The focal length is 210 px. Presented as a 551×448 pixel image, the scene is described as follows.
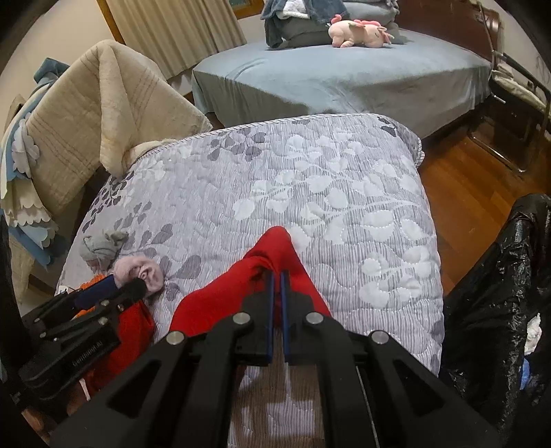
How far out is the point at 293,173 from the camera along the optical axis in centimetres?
20.7

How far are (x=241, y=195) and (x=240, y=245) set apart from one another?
0.186 ft

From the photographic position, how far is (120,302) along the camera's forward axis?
11.9 centimetres

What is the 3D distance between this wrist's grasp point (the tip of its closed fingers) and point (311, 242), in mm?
47

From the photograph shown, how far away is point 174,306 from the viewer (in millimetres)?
162

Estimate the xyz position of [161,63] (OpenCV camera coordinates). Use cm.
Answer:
(-118.4, -166.6, 143.9)

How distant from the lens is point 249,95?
0.680 m

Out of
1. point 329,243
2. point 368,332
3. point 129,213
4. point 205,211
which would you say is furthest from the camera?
point 129,213

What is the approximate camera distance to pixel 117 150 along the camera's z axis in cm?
29.4

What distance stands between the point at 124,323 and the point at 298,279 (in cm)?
14.9

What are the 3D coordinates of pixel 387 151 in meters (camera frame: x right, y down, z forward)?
(0.114, -0.077, 0.187)

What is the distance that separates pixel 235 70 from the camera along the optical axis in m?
0.765

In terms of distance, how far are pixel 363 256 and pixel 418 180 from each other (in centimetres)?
10.5

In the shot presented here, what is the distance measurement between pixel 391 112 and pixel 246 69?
0.603m

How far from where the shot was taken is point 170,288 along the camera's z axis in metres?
0.173

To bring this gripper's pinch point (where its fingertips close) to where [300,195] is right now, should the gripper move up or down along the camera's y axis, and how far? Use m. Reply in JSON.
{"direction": "up", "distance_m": 0.064}

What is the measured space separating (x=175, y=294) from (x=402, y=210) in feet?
0.682

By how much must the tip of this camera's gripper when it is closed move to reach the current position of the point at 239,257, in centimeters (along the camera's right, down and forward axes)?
(-3.2, -1.1, 4.3)

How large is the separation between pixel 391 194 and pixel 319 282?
0.097 m

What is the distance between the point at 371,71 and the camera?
1.414ft

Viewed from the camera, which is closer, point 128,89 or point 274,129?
point 274,129

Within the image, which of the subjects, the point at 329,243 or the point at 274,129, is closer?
the point at 329,243

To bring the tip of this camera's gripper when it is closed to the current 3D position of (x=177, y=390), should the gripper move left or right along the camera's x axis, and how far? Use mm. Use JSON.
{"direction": "left", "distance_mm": 33}

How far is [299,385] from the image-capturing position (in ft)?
0.352

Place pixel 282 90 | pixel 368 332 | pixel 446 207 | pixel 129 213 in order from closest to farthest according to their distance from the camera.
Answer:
pixel 368 332, pixel 129 213, pixel 282 90, pixel 446 207

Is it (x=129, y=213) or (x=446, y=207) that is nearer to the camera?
(x=129, y=213)

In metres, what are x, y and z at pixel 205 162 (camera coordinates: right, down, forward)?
(-0.095, -0.085, 0.262)
